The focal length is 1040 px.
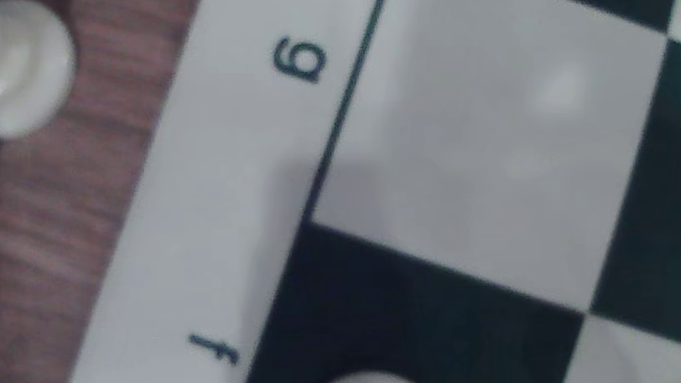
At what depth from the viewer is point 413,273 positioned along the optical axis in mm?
128

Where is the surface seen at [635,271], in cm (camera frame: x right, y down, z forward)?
(3.7, 1.0, 12.7)

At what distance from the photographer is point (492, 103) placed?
0.427 ft

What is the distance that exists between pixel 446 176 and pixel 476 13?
0.022m

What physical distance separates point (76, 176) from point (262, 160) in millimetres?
25

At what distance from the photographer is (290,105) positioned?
0.431ft

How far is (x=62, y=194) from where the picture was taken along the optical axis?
13.2cm

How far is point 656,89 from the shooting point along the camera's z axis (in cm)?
12.9

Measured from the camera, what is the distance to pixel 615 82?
130mm

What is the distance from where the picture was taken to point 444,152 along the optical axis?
130mm

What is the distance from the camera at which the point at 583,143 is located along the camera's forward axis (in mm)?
129

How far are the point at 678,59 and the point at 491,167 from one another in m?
0.029

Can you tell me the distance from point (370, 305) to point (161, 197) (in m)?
0.030

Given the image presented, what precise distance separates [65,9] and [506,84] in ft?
0.196

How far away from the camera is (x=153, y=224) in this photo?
0.131 metres

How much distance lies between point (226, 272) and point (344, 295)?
0.015 m

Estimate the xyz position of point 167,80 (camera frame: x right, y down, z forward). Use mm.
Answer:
(-23, -15, 133)

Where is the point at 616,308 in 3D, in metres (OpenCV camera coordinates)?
(0.035, 0.015, 0.126)
